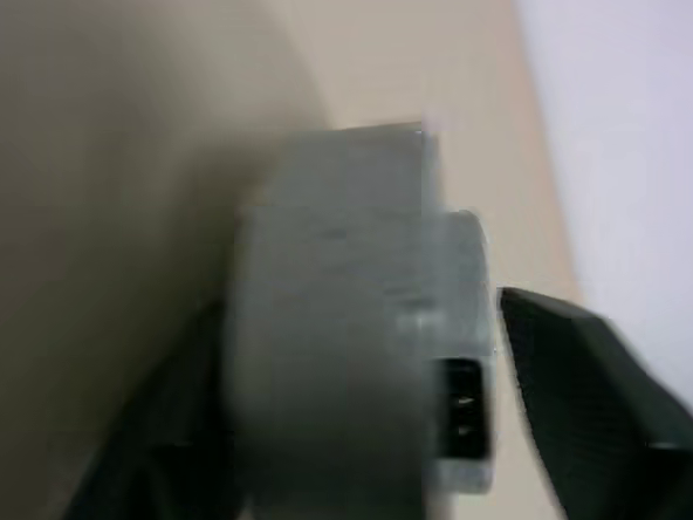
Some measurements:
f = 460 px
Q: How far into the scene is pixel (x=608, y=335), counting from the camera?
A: approximately 7.2 cm
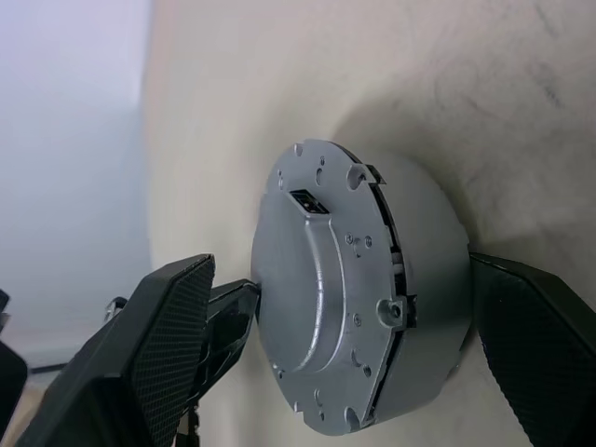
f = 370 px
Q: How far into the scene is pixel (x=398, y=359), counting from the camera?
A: approximately 8.2 cm
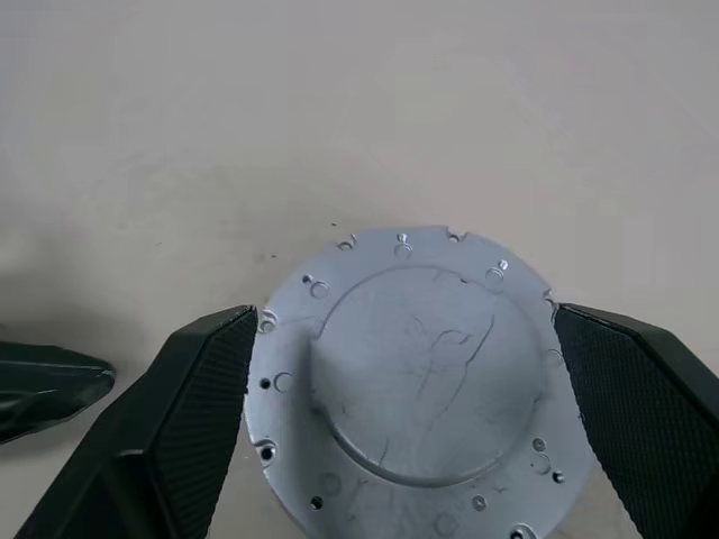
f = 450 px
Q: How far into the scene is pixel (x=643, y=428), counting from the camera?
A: approximately 7.0 cm
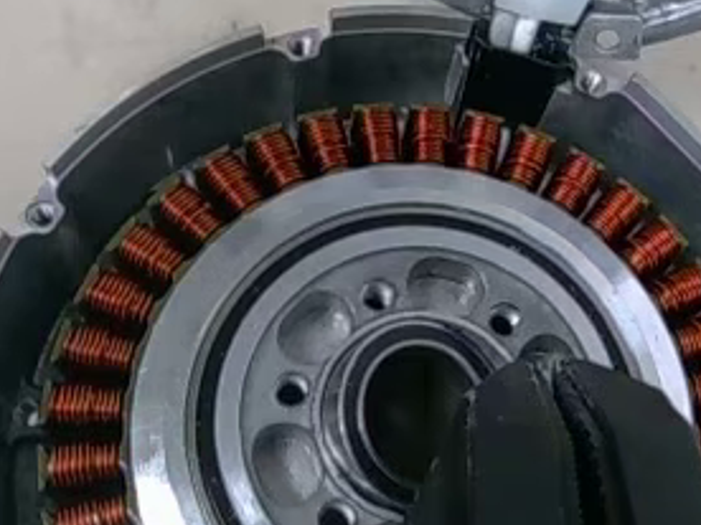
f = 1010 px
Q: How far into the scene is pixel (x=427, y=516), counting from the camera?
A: approximately 7.4 cm
